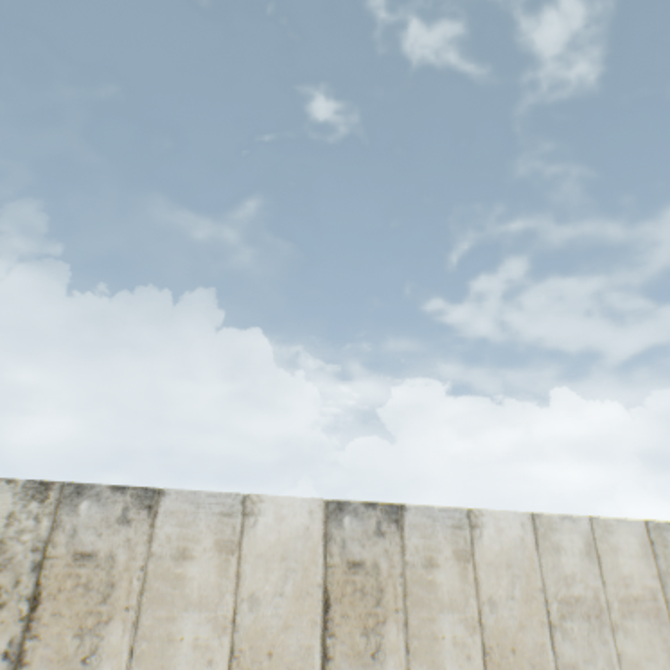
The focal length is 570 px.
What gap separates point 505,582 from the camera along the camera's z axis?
31.7 feet

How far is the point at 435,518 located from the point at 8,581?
5.92 meters

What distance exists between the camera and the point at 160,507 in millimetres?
8504

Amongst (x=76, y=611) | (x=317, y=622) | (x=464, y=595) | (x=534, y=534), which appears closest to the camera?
(x=76, y=611)

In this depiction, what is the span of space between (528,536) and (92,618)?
21.7 ft

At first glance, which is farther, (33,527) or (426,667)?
(426,667)

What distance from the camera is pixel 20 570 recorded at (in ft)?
25.5

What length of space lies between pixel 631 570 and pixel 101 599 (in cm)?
844

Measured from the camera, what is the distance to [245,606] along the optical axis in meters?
8.40

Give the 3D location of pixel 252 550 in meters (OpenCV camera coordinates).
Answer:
(-1.12, 2.93, 8.67)

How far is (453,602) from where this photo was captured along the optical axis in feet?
30.5

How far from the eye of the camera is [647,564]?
10.6 m

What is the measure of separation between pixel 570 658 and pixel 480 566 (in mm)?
1836

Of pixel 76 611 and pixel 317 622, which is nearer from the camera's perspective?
pixel 76 611

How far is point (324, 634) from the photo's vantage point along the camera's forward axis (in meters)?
8.58

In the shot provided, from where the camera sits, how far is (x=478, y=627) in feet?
30.4

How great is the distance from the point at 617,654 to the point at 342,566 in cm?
472

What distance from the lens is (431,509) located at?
383 inches

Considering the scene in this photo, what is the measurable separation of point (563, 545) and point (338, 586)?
4.03 meters

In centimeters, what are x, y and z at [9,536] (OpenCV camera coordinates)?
(-403, 244, 785)

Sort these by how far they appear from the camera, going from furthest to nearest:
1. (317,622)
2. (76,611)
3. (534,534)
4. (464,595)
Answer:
(534,534) → (464,595) → (317,622) → (76,611)

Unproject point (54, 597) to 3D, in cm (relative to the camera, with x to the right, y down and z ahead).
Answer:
(-339, 313, 778)
